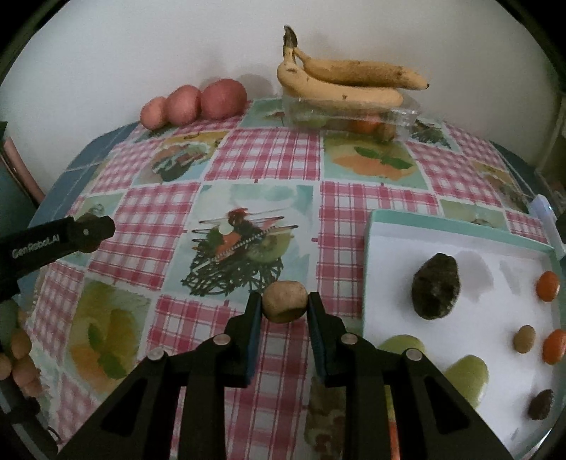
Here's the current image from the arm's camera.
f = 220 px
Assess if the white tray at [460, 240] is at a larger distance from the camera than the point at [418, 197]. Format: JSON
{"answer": false}
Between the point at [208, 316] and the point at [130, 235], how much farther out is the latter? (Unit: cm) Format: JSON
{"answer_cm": 4.8}
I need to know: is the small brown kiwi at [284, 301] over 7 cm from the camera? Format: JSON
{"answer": true}
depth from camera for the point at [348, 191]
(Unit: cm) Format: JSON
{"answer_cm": 19.3}
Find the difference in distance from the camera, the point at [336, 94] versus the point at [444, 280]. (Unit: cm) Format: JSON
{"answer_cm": 9.4}
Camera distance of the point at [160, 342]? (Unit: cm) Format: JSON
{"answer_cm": 13.6}
